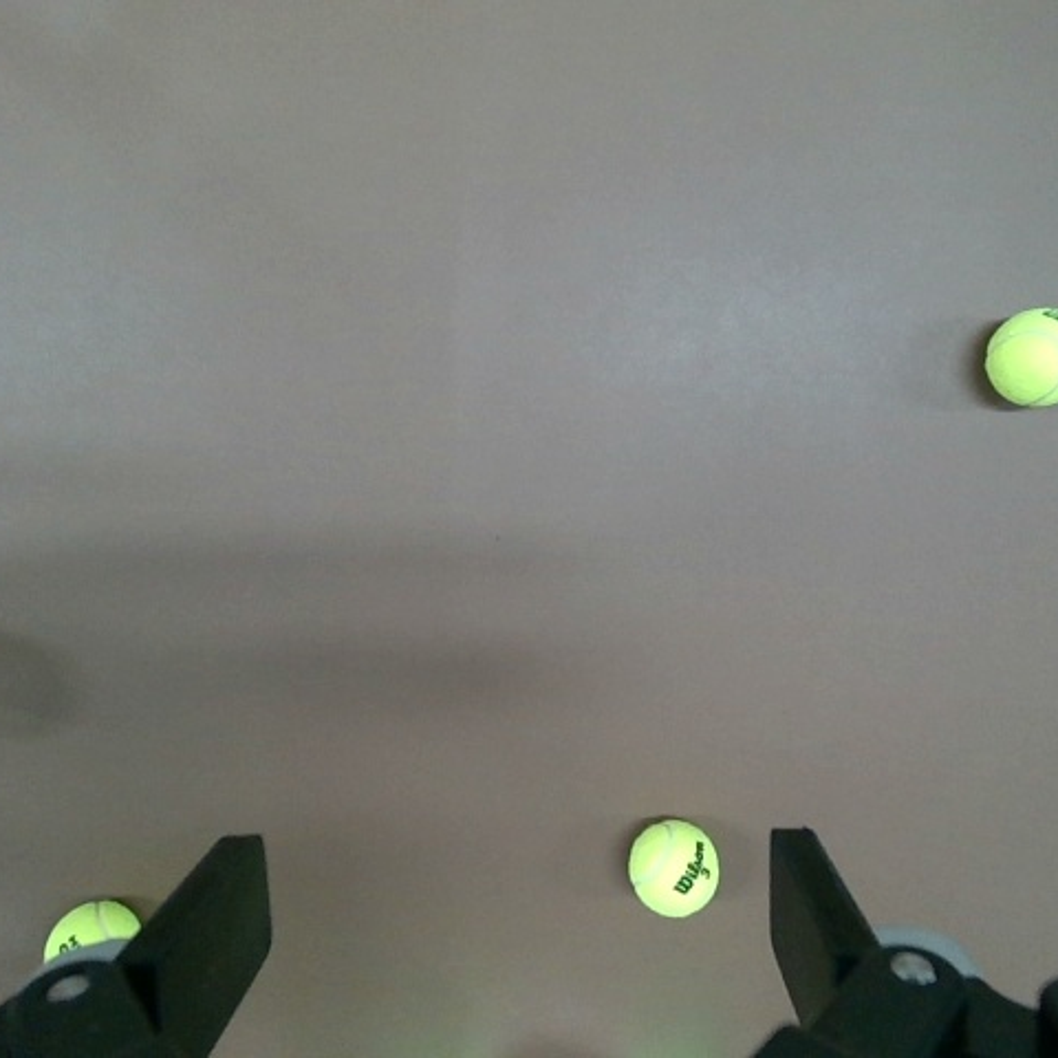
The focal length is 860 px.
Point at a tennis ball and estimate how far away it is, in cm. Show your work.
Position in the image: (671, 854)
Endpoints: (673, 821), (673, 915)
Apparent size = 915 - 821 = 94 px
Actual size ≈ 6.6 cm
Distance = focal length · actual size / apparent size = 860 · 6.6 / 94 = 60.4 cm
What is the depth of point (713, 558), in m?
0.65
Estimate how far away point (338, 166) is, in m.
0.62
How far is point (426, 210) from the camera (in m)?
0.62
